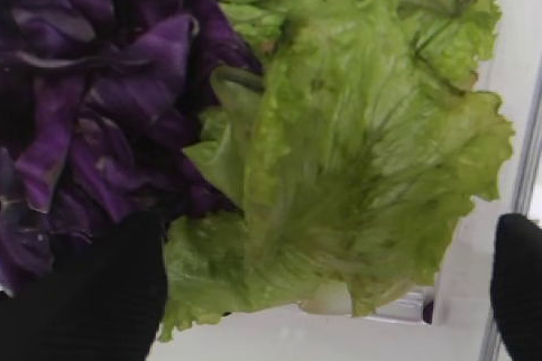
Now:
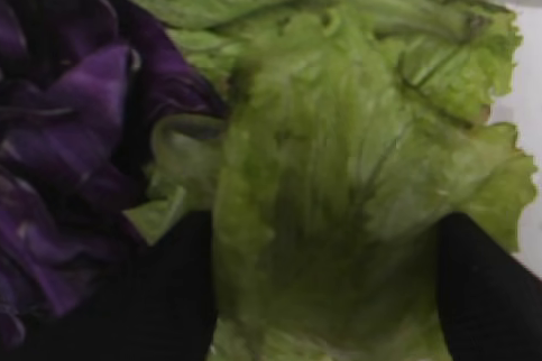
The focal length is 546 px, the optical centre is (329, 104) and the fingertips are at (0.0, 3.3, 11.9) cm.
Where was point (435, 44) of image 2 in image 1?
[432, 17]
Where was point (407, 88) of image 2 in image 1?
[418, 59]
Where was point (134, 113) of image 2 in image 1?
[191, 70]
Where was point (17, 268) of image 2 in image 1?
[90, 200]
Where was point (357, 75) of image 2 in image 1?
[380, 44]
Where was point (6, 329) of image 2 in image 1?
[79, 248]
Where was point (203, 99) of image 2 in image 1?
[246, 60]
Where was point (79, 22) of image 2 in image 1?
out of view
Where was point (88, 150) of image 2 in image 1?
[157, 97]
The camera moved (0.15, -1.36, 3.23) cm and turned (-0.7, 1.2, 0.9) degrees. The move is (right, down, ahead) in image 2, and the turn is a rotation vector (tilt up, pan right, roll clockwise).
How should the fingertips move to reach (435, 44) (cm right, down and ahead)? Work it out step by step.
Match in image 1: (432, 17)
Lens distortion: small
Without the rotation = (432, 17) rotated by (0.7, -1.2, -0.9) degrees = (419, 9)
Disparity in y = 9 − 44 = -35 px
Pixels from centre = 9 − 104 = -95 px
Depth = (focal length × move down − pixels from centre × move ahead) ÷ disparity = (546 × (-1.36) − (-95) × 3.23) ÷ (-35) = (-742.56 − (-306.85)) ÷ (-35) = -435.71 ÷ (-35) = 12.4 cm
Right of the camera = (x − centre x) × depth ÷ focal length = (435 − 329) × 12.4 ÷ 546 = 2.4 cm
Down from the camera = (y − centre y) × depth ÷ focal length = (44 − 104) × 12.4 ÷ 546 = -1.4 cm
Offset = (right, down, depth) − fingertips = (2.4, -1.4, 12.4) − (0.0, 3.3, 11.9) = (2.4, -4.7, 0.5) cm
If I closed now, would that point be between the fingertips? no
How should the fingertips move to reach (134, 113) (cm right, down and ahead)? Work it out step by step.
Match in image 1: (191, 70)
Lens distortion: small
Without the rotation = (191, 70) rotated by (0.7, -1.2, -0.9) degrees = (178, 65)
Disparity in y = 65 − 113 = -48 px
Pixels from centre = 65 − 104 = -39 px
Depth = (focal length × move down − pixels from centre × move ahead) ÷ disparity = (546 × (-1.36) − (-39) × 3.23) ÷ (-48) = (-742.56 − (-125.97)) ÷ (-48) = -616.59 ÷ (-48) = 12.8 cm
Right of the camera = (x − centre x) × depth ÷ focal length = (134 − 329) × 12.8 ÷ 546 = -4.6 cm
Down from the camera = (y − centre y) × depth ÷ focal length = (113 − 104) × 12.8 ÷ 546 = 0.2 cm
Offset = (right, down, depth) − fingertips = (-4.6, 0.2, 12.8) − (0.0, 3.3, 11.9) = (-4.6, -3.1, 0.9) cm
If I closed now, would that point be between the fingertips? no
